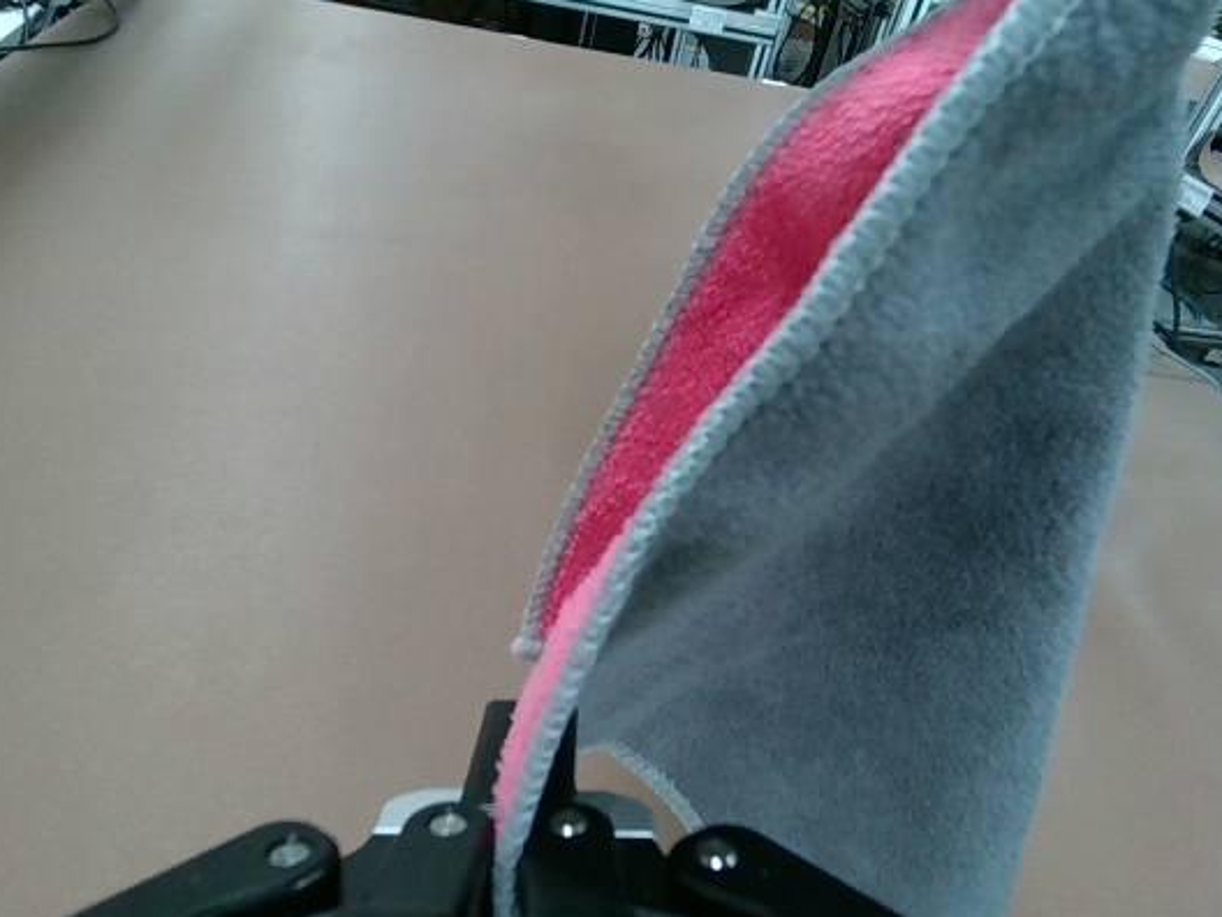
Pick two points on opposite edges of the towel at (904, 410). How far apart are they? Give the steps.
Real span ≈ 8.6 cm
Opposite edges: (646, 347), (1118, 462)
Span in the image = √((1118 - 646)² + (462 - 347)²) = 486 px
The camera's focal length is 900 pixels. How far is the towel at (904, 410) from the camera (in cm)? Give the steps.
Distance = focal length · real span / span in the image = 900 · 8.6 / 486 = 15.9 cm
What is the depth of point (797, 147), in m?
0.141
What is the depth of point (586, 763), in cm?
34.5
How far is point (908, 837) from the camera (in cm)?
18.8
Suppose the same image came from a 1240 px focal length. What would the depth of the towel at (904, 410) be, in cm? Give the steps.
Distance = focal length · real span / span in the image = 1240 · 8.6 / 486 = 21.9 cm
